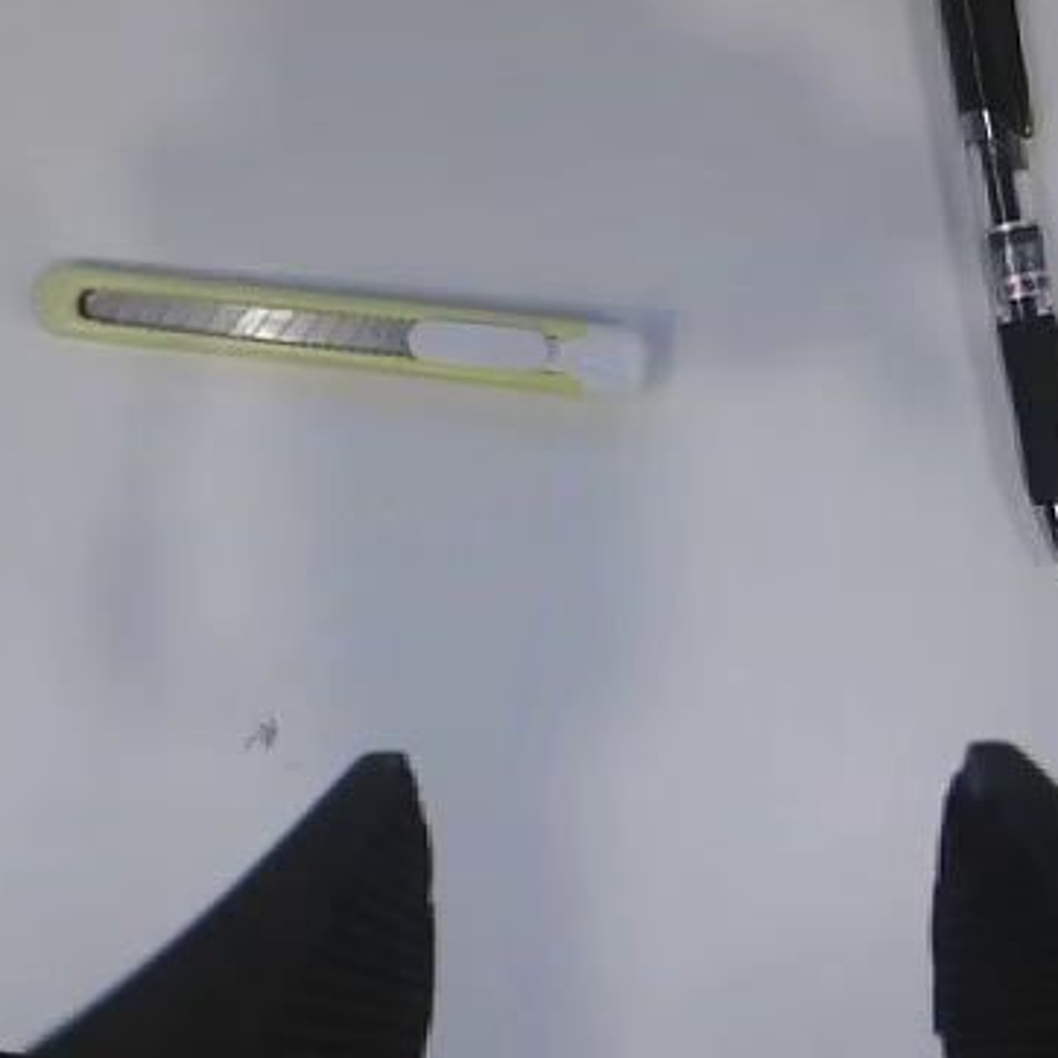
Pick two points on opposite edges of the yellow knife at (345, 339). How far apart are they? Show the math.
Physical span ≈ 1.6 cm
Endpoints: (343, 366), (351, 290)
Span in the image = √((351 − 343)² + (366 − 290)²) = 76 px
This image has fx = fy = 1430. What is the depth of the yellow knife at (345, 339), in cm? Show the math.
Distance = focal length × physical span / span in the image = 1430 × 1.6 / 76 = 30.1 cm
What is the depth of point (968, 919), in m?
0.106
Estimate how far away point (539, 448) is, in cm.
30.3
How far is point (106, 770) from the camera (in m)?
0.312
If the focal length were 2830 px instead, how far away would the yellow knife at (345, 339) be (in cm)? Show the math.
Distance = focal length × physical span / span in the image = 2830 × 1.6 / 76 = 59.6 cm
